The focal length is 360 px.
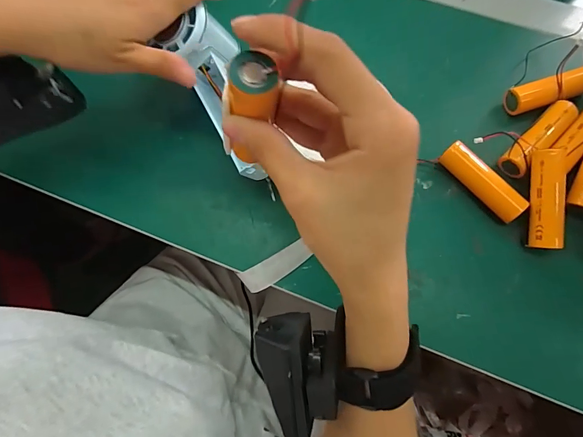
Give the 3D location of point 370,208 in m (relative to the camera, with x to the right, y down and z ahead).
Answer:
(0.032, -0.004, 0.142)

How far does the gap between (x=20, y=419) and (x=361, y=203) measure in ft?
0.659

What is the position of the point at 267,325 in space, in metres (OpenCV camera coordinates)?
(-0.013, 0.059, 0.200)

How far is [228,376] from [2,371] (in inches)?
7.88

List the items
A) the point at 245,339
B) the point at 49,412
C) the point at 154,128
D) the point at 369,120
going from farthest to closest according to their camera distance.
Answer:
the point at 245,339 → the point at 154,128 → the point at 49,412 → the point at 369,120

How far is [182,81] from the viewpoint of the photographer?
25.2 cm

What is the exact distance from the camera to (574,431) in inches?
26.03

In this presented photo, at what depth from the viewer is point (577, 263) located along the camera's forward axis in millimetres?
257

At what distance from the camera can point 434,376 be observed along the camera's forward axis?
705 millimetres

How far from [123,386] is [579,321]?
31.2 cm

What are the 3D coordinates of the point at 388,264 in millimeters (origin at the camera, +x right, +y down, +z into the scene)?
(43, 20, 155)

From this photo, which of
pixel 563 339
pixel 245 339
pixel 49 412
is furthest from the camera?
pixel 245 339

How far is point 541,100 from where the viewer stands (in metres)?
0.278

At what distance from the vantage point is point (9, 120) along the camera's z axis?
0.254 m

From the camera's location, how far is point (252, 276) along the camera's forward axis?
277 millimetres

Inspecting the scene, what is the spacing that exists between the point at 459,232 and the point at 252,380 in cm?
25.1

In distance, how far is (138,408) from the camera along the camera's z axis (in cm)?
22.2

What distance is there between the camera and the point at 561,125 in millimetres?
266

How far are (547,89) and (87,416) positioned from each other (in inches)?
15.40

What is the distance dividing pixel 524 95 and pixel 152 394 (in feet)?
1.148

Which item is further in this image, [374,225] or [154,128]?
[154,128]

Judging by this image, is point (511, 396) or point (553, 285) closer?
point (553, 285)

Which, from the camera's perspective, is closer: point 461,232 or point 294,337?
point 294,337
